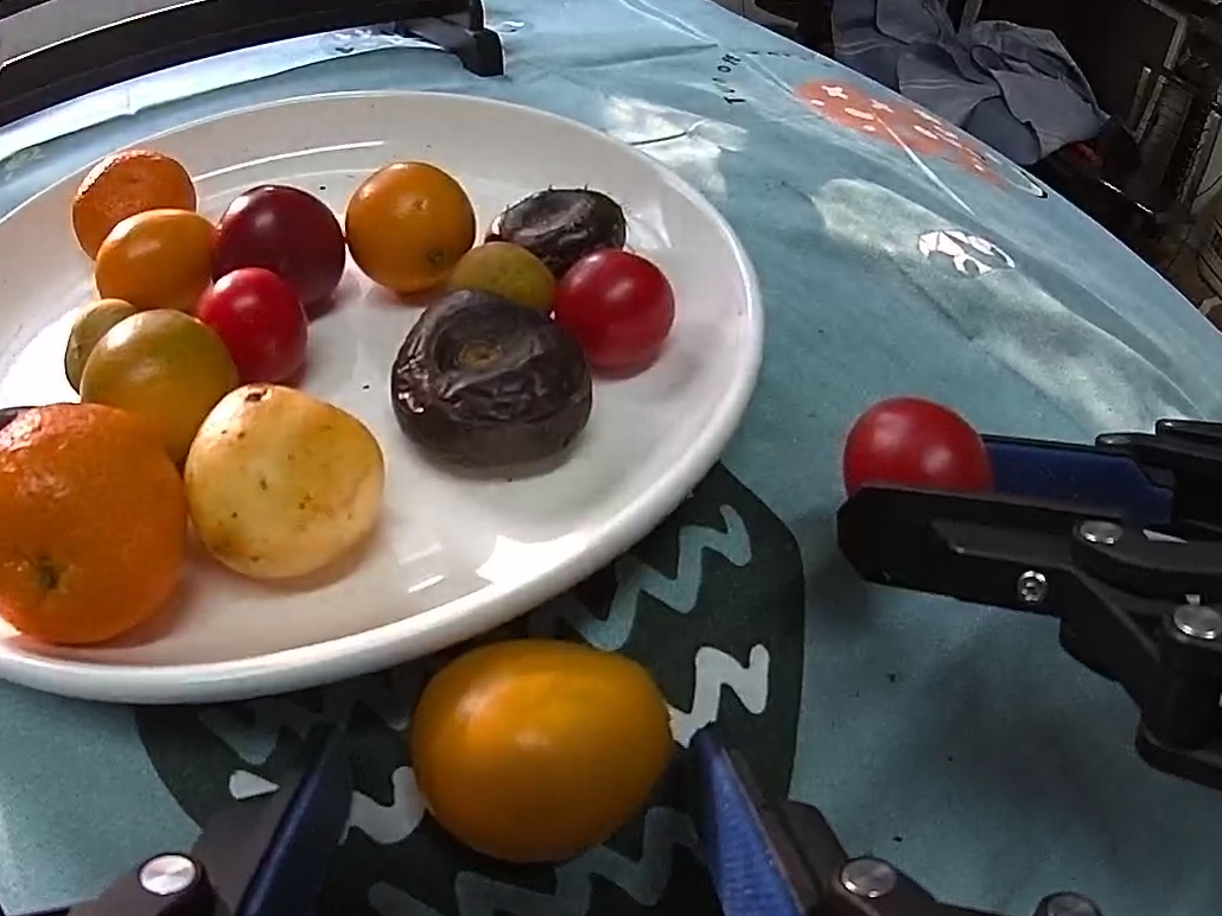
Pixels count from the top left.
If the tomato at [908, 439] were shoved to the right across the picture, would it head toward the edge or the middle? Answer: the edge
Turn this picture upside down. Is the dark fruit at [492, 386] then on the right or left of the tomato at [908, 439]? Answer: right
